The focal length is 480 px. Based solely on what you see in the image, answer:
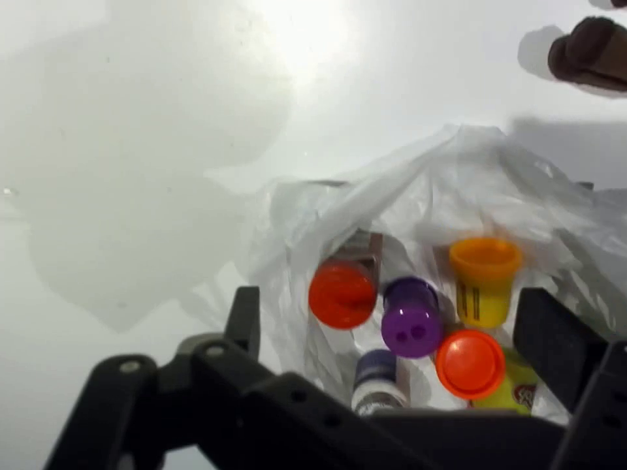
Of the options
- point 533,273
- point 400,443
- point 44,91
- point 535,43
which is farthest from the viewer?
point 44,91

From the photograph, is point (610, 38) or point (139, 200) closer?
point (610, 38)

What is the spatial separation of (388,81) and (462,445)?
1.045 feet

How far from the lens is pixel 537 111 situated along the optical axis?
35.3 centimetres

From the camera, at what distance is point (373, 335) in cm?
42.8

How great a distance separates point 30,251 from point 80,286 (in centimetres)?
6.0

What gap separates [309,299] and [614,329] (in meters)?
0.23

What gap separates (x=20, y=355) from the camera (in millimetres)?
521

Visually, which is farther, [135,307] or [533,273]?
[135,307]

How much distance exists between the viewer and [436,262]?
396 mm

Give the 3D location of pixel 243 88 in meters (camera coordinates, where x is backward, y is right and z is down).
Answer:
(-0.386, -0.056, -0.119)

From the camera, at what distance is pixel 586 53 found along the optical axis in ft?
0.96

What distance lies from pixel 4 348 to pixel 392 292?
0.43 meters

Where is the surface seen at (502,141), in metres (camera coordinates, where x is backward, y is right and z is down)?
(-0.352, 0.137, -0.067)

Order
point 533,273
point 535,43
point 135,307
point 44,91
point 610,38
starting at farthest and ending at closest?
point 135,307, point 44,91, point 533,273, point 535,43, point 610,38

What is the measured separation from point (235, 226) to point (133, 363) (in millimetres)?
323

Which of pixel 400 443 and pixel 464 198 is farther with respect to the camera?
pixel 464 198

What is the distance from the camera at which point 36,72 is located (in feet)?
1.36

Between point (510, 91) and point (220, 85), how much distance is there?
0.22 meters

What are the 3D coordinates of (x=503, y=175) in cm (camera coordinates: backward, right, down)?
(-34.6, 13.5, -4.2)

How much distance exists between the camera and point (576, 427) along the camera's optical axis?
84mm

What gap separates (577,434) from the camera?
3.20 inches

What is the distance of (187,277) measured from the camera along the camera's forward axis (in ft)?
1.48
